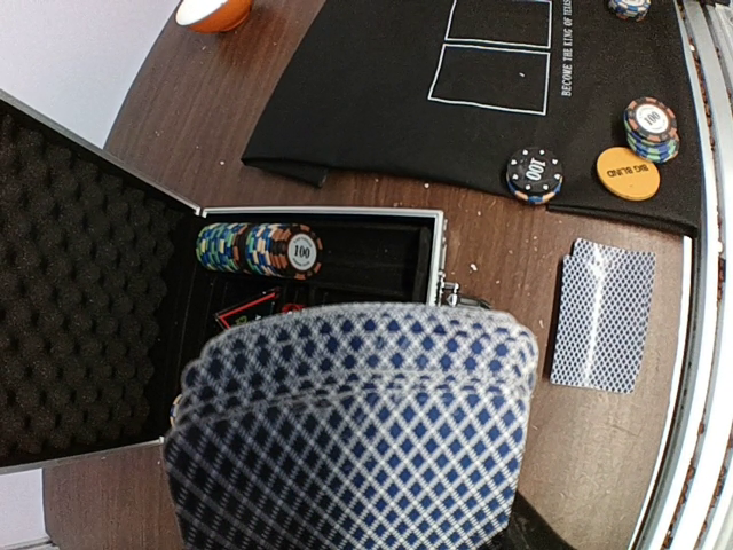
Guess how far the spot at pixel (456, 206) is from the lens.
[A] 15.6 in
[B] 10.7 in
[B] 10.7 in
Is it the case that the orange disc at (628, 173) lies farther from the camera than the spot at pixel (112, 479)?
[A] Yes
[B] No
[B] No
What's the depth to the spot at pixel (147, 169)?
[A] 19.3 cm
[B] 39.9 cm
[B] 39.9 cm
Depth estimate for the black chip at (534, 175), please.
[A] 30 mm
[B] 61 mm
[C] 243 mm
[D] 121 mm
[C] 243 mm
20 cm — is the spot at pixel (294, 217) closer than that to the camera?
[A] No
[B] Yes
[A] No
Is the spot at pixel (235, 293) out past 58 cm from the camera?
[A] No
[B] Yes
[A] No
